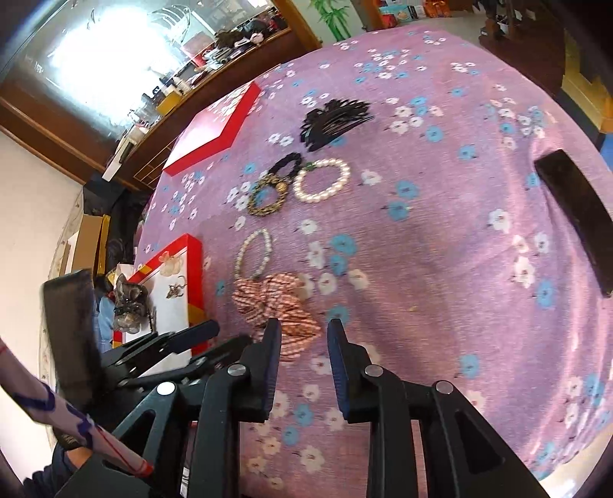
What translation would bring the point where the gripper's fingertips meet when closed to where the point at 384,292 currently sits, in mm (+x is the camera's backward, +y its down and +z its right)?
(-60, -13, 68)

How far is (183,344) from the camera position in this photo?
0.614ft

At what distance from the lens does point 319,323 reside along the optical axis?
0.207 metres

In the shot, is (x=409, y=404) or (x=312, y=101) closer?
(x=409, y=404)

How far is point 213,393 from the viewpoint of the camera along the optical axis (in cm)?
6.3

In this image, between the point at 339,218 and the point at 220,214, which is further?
the point at 220,214

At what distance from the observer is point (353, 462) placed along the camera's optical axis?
5.55 inches

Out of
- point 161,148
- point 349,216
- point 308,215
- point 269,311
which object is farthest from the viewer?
point 161,148

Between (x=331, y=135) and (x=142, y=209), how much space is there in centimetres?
125.7

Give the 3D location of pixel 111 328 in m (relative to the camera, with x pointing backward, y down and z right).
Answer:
(-0.802, 0.301, -0.900)

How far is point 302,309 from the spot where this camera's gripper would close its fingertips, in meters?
0.074

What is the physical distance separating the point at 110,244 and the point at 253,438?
3.855ft

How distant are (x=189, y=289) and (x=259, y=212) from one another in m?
0.134

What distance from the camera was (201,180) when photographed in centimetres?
41.9

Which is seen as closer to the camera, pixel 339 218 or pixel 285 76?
pixel 339 218

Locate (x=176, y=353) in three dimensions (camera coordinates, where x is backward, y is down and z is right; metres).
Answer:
(-0.180, 0.081, -0.114)

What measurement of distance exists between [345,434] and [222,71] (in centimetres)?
96.7

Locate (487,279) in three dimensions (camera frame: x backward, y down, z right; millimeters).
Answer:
(-148, 12, 151)

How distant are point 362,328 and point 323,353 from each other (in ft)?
0.134

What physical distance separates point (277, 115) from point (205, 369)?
42.8 centimetres

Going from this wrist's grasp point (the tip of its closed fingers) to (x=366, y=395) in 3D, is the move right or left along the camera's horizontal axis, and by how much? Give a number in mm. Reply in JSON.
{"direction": "right", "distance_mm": 21}

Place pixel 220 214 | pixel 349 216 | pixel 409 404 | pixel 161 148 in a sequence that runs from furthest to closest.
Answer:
pixel 161 148 > pixel 220 214 > pixel 349 216 > pixel 409 404

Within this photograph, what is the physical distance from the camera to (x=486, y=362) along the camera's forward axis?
0.128m

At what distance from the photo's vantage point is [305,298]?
0.223 meters

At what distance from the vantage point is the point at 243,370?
76mm

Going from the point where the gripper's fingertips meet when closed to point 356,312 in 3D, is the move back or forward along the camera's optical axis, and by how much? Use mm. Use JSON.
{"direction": "forward", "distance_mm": 66}

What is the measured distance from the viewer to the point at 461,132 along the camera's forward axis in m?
0.198
